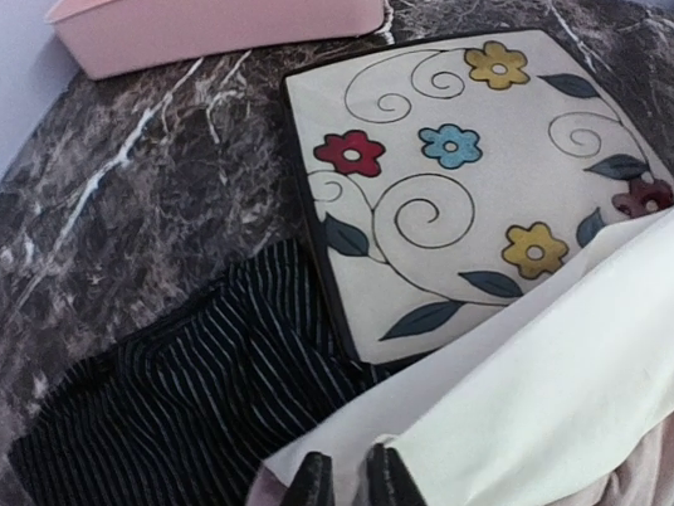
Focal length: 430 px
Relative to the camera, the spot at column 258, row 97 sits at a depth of 29.7 cm.
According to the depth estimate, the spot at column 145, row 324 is 21.6 cm from the camera.
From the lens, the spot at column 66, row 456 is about 15.2 cm away.
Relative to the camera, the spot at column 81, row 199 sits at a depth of 27.3 cm.
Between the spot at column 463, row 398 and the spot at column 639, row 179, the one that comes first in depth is the spot at column 463, row 398.
